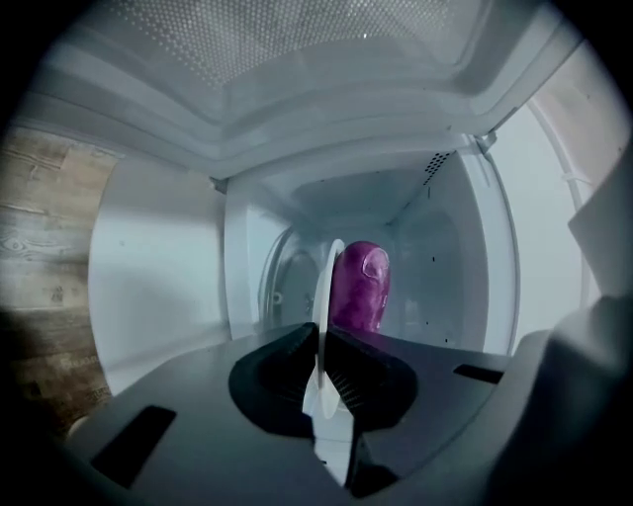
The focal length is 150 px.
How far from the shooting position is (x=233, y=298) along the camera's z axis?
4.57 inches

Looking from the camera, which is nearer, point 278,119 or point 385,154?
point 278,119

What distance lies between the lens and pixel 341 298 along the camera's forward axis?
0.111m

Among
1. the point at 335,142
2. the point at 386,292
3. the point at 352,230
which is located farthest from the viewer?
the point at 352,230

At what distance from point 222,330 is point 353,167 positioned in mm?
183

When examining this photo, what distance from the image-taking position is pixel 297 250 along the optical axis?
20.4 cm

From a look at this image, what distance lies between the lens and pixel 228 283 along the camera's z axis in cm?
11.8

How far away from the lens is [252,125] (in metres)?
0.069

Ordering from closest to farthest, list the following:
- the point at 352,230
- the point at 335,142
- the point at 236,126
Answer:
the point at 236,126 → the point at 335,142 → the point at 352,230

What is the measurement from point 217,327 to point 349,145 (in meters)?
0.184

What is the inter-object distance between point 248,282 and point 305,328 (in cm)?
6.1

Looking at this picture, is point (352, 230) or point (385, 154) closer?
point (385, 154)

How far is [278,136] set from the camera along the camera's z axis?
8.2 cm

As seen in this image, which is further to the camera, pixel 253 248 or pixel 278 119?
pixel 253 248

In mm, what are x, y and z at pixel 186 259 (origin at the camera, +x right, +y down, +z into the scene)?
(-104, 6, 96)

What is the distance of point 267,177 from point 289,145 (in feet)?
0.131

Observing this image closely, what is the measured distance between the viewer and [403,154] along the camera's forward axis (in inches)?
3.59

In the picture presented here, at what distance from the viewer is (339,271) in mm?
112

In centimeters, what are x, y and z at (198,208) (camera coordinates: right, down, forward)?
(-10.6, -3.9, 10.9)

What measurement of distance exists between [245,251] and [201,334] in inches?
3.17

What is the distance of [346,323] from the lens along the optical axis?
108 millimetres

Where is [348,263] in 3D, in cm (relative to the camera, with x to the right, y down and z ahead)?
(2.3, 0.8, 11.0)

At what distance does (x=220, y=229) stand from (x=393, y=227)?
0.318 meters
